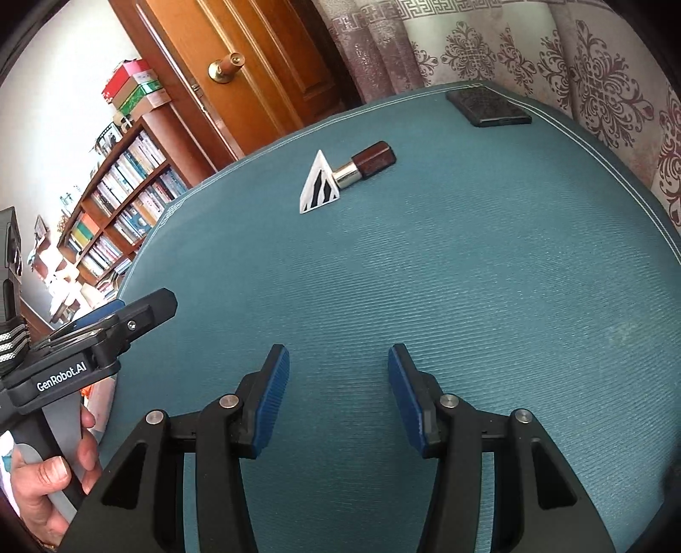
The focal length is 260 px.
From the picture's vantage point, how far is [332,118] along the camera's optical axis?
41.2 cm

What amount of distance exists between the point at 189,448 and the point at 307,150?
369mm

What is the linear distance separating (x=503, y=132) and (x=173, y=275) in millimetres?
408

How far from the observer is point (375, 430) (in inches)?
4.00

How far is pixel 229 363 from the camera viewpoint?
0.148 meters

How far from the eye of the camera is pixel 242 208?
28.8 cm

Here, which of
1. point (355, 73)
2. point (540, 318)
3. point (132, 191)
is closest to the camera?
point (540, 318)

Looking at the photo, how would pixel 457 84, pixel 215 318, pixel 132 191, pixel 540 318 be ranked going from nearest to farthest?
1. pixel 540 318
2. pixel 215 318
3. pixel 457 84
4. pixel 132 191

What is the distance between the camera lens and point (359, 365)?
0.407 ft

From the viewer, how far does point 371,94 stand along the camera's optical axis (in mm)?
488

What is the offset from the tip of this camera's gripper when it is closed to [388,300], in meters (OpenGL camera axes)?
(0.026, 0.027, -0.013)

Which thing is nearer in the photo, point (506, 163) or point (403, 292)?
point (403, 292)

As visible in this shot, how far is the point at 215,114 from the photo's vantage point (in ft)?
1.438

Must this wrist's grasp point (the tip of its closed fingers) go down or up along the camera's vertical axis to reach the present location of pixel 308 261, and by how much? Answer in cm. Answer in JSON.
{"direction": "up", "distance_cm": 5.2}

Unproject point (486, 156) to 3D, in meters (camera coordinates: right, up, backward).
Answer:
(0.135, 0.116, -0.189)

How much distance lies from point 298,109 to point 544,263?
2.463 feet

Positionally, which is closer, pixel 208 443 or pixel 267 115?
pixel 208 443

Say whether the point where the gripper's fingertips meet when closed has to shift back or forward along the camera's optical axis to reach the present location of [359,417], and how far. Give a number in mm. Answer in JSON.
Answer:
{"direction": "back", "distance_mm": 22}

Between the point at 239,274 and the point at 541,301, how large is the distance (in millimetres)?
212

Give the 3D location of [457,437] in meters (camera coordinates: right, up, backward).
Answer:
(0.033, -0.043, -0.058)

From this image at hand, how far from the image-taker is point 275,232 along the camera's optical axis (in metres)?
0.220

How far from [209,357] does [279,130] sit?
636 millimetres

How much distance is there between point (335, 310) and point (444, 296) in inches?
2.42

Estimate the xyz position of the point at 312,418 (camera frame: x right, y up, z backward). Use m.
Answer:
(-0.013, -0.066, -0.114)

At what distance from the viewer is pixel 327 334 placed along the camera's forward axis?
0.455 ft

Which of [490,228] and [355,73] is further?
[355,73]

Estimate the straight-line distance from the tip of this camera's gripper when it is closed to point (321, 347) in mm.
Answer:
12
